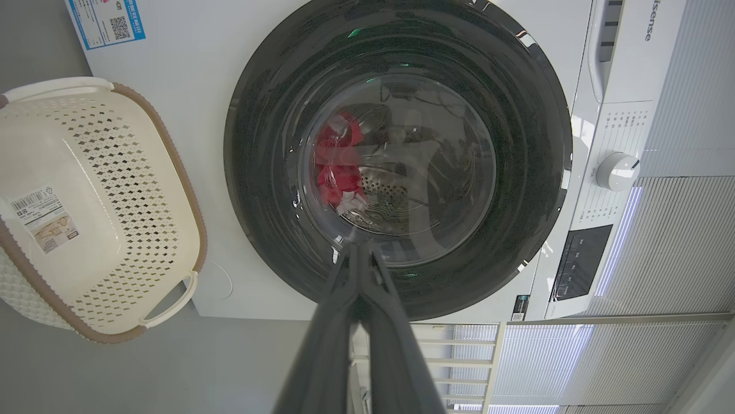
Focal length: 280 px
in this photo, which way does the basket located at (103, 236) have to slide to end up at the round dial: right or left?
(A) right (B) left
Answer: A
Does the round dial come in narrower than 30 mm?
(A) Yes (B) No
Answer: B
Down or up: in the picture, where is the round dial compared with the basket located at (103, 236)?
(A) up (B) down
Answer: A
